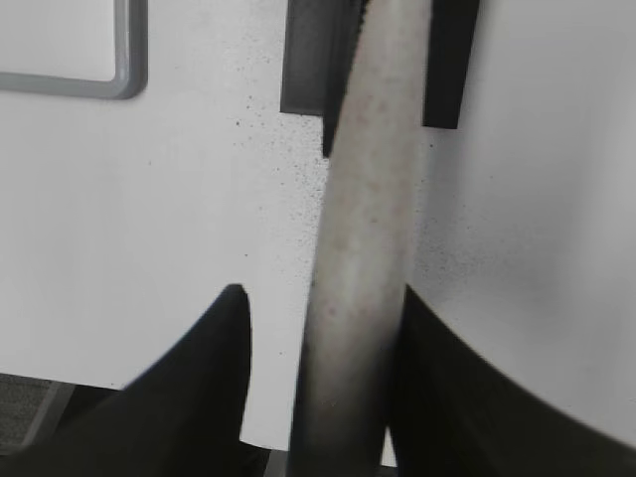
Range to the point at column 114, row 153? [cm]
approximately 23.1 centimetres

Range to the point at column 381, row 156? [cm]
approximately 7.9 centimetres

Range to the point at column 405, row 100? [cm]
approximately 8.0 centimetres

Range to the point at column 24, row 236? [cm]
approximately 24.9 centimetres

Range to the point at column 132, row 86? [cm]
approximately 21.7 centimetres

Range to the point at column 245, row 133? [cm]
approximately 22.3 centimetres

